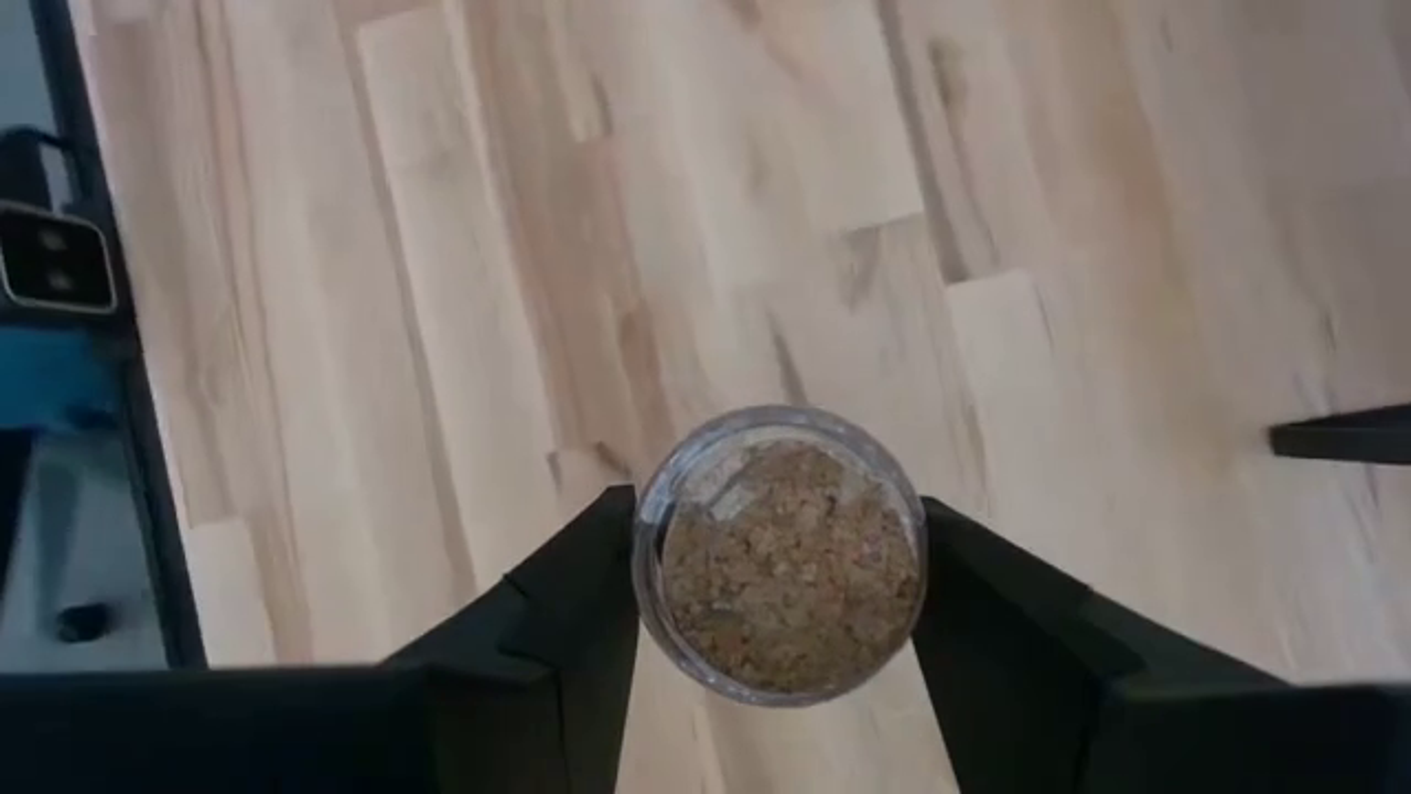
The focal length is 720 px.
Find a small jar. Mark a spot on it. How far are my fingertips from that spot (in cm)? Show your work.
Where the fingertips would meet: at (778, 525), depth: about 10.9 cm
Small jar: at (702, 470), depth: about 9.1 cm
Ahead = object depth - fingertip depth = 9.1 - 10.9 = -1.8 cm
Right of the fingertips: about -1.1 cm
Down from the fingertips: about -1.0 cm
Straight-line distance = sqrt(ahead^2 + right^2 + down^2) = sqrt((-1.8)^2 + (-1.1)^2 + (-1.0)^2) = 2.3 cm
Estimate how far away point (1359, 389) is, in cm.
26.4
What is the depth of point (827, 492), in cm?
8.7
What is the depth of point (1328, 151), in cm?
26.5
